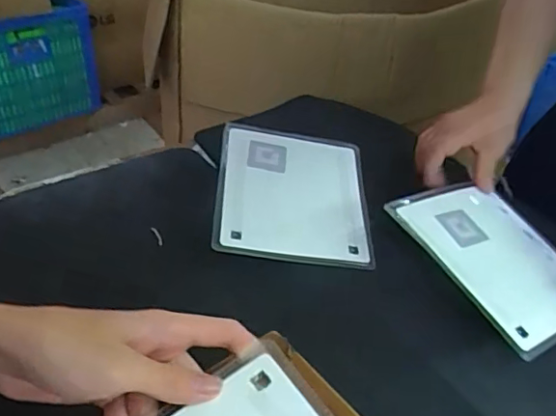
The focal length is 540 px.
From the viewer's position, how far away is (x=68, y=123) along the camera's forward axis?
1.951 metres

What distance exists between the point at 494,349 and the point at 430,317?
0.183 feet

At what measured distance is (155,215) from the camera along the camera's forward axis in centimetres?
57.6

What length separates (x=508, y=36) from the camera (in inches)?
22.88

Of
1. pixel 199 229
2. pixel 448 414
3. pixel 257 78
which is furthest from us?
pixel 257 78

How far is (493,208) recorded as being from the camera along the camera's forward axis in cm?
52.4

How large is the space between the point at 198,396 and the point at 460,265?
0.830ft

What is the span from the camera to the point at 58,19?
1.759m

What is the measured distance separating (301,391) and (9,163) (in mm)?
1802

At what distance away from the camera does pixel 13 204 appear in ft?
1.944

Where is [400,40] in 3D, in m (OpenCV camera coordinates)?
(0.173, -0.237, 0.749)

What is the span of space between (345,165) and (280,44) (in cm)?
29.8

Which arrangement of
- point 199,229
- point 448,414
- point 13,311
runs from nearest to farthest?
1. point 13,311
2. point 448,414
3. point 199,229

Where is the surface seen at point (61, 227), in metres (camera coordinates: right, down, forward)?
(-0.226, 0.020, 0.573)

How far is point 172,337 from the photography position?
31.7 cm

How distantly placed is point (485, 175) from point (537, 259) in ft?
0.366

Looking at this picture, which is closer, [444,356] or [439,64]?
[444,356]

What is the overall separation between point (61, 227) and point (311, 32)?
415 mm

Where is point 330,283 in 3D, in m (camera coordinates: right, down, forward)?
(0.049, 0.069, 0.497)

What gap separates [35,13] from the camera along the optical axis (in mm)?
1634

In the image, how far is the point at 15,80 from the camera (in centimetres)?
175.9

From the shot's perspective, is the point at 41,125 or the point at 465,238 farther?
the point at 41,125

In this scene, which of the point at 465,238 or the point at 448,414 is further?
the point at 465,238
